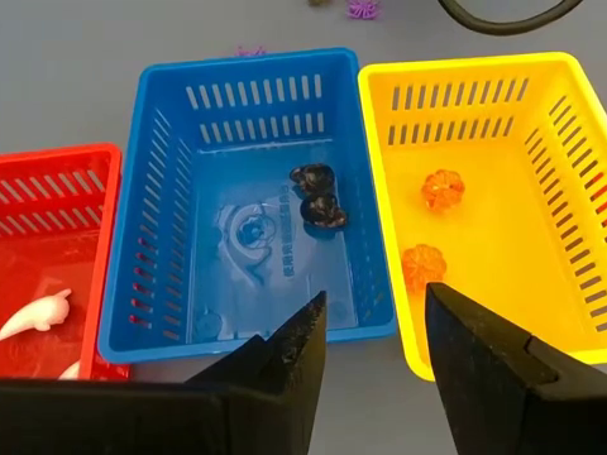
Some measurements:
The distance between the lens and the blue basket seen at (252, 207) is 23.8 cm.
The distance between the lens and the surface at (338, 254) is 22.0 cm.
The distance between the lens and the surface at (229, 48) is 30.4 cm.
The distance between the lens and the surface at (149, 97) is 21.2 cm.
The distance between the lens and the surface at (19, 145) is 27.6 cm.
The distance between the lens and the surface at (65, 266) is 22.9 cm.
